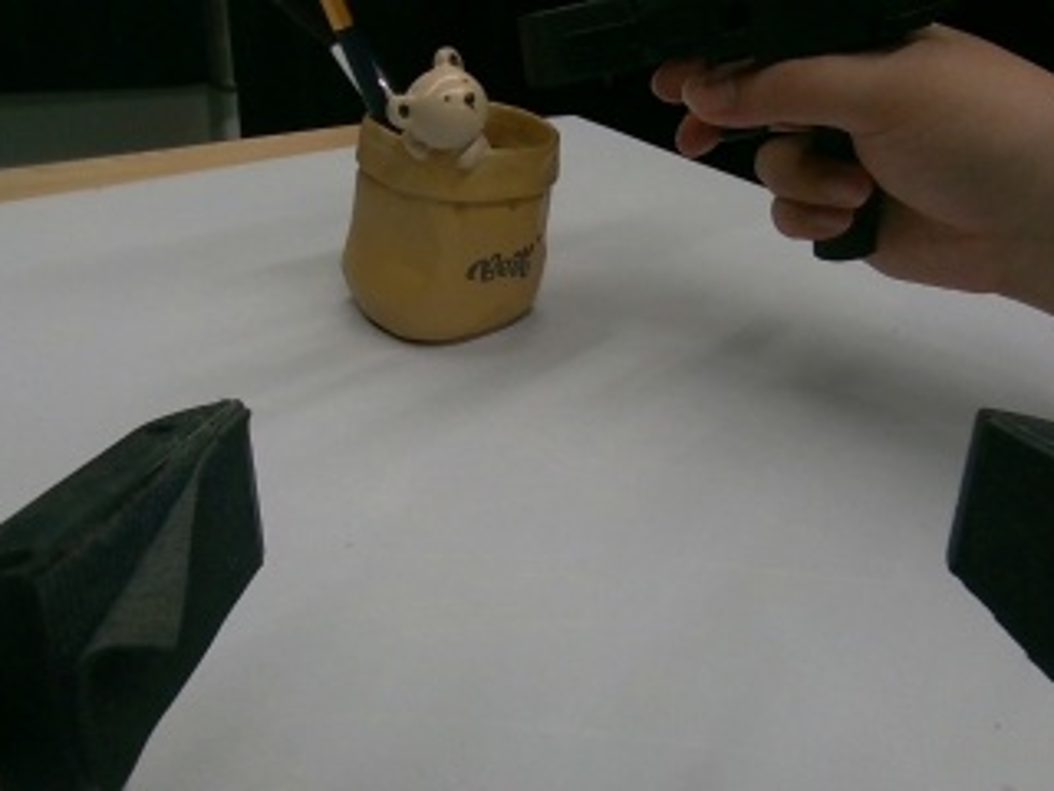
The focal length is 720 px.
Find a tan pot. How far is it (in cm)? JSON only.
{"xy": [446, 238], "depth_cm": 26.2}
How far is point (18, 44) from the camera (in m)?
1.341
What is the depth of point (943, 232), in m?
0.255
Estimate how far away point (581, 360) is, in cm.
29.8
